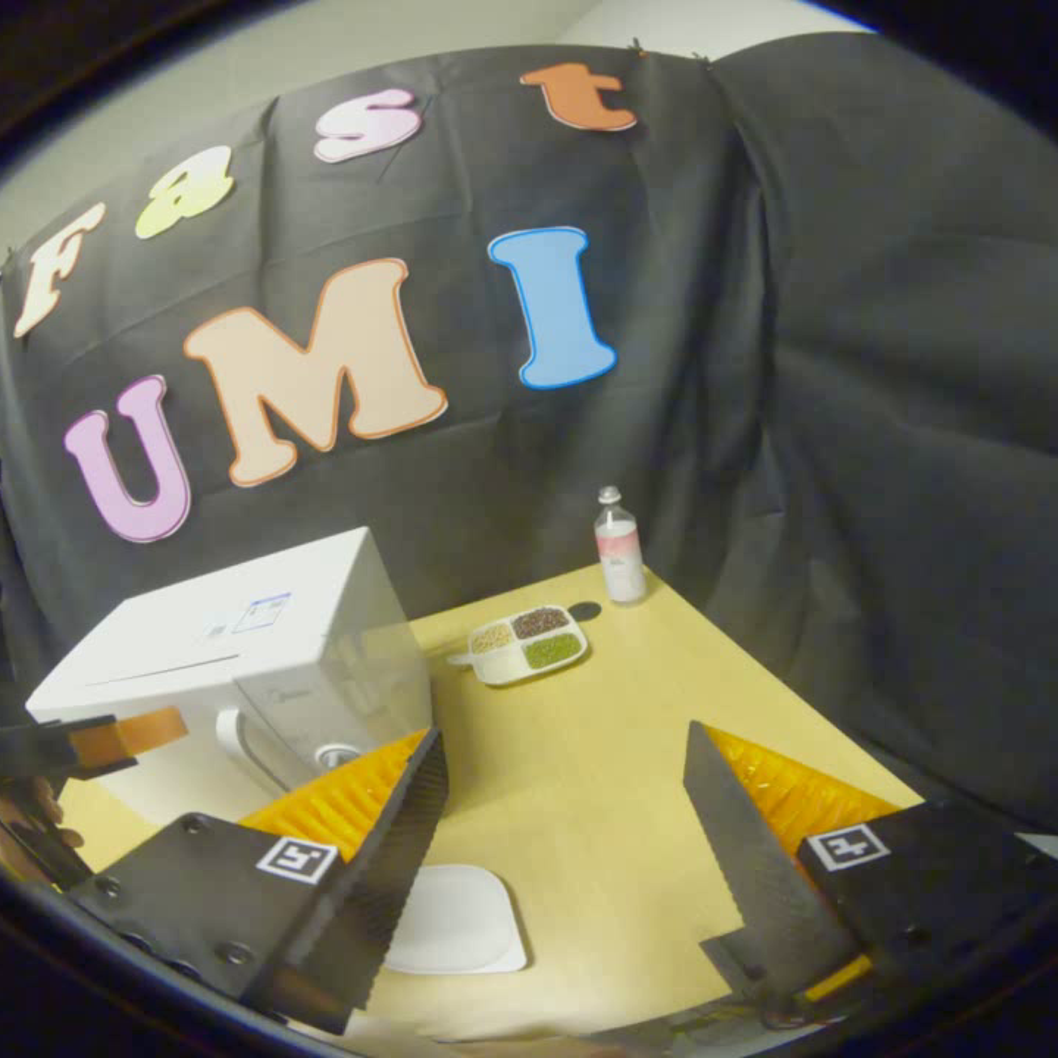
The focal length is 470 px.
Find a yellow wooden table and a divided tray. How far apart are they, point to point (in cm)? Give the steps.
Yellow wooden table: pixel (614, 735), depth ≈ 46.5 cm
Divided tray: pixel (528, 644), depth ≈ 65.7 cm
Offset across the image ≈ 12.5 cm
Depth offset = 65.7 − 46.5 = 19.2 cm
Distance = √(offset across the image² + depth offset²) = √(12.5² + 19.2²) = 22.9 cm
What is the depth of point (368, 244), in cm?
56.6
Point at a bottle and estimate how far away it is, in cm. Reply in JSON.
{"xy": [619, 547], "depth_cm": 69.3}
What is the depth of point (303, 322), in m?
0.585
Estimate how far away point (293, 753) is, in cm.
29.4
